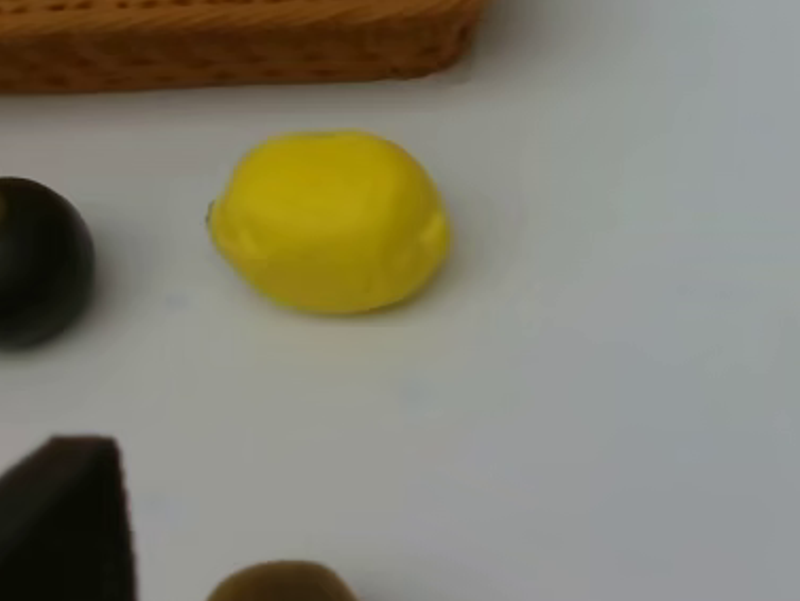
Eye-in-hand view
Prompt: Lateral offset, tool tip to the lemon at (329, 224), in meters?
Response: left 0.073

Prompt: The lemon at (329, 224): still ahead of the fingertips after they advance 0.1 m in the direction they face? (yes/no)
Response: Yes.

